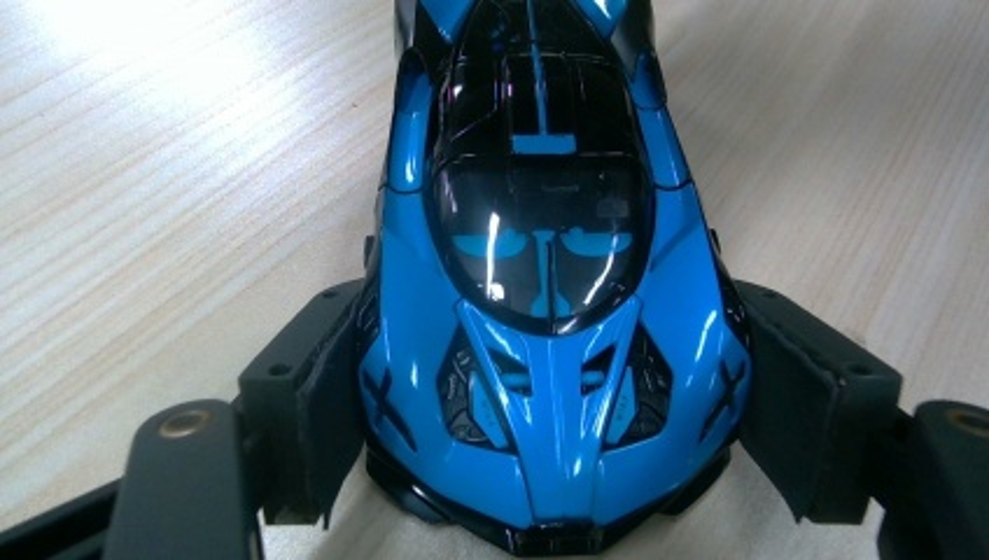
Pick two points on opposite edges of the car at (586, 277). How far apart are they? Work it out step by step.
True span ≈ 5.8 cm
Edges: (367, 277), (728, 277)
Apparent span = 728 − 367 = 361 px
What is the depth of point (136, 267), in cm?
12.0
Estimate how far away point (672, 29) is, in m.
0.17
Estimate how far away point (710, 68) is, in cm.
15.6
